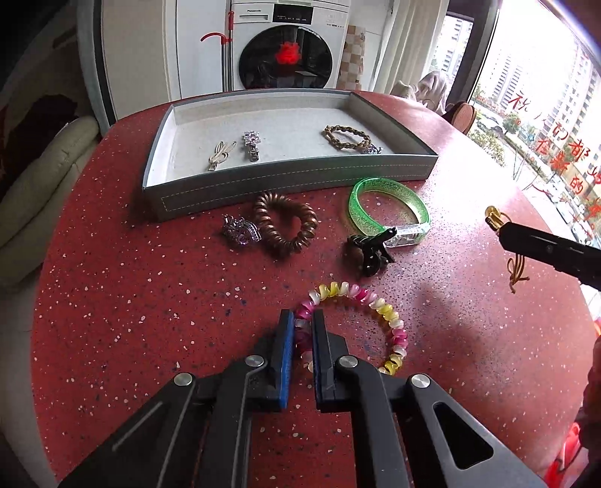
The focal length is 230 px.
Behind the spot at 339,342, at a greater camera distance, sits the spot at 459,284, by 6.8 cm.
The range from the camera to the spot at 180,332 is 12.1 cm.
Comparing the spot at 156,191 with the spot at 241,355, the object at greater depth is the spot at 156,191.
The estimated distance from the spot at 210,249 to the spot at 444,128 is 53.4 cm.
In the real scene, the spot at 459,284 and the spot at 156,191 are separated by 24.9 cm, point to point.
